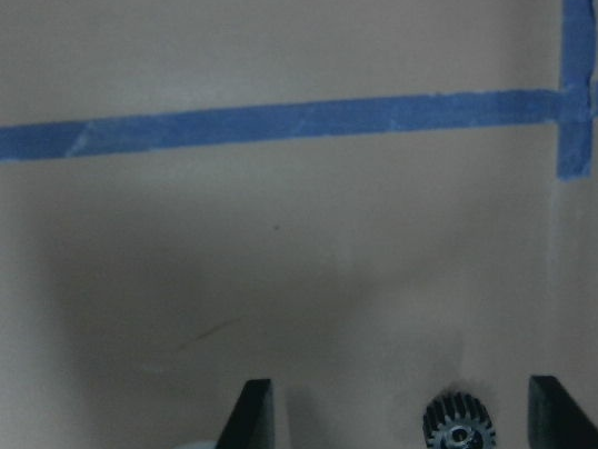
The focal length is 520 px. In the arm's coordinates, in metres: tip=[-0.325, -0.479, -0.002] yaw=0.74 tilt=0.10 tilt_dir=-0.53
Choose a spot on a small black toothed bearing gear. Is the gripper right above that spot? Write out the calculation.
Small black toothed bearing gear: at (460, 437)
Going straight down, the gripper lands at: (396, 385)
Offset right in the image ≈ 0.020 m
Offset up in the image ≈ -0.017 m
Image right, in the arm's axes = (cos(yaw), sin(yaw)) = (cos(0.74), sin(0.74)) = (0.738, 0.674)
Image up, in the arm's axes = (-sin(yaw), cos(yaw)) = (-0.674, 0.738)
Move = offset right × image right + offset up × image up = 0.020 × (0.738, 0.674) + (-0.017) × (-0.674, 0.738) = (0.026, 0.001) m
Goal = tip + move = (-0.325, -0.479) + (0.026, 0.001) = (-0.299, -0.478) m
Length of the move = √(0.026² + 0.001²) = 0.026 m
Lined up (within 0.02 m)? 0.026 ≥ 0.02, so no
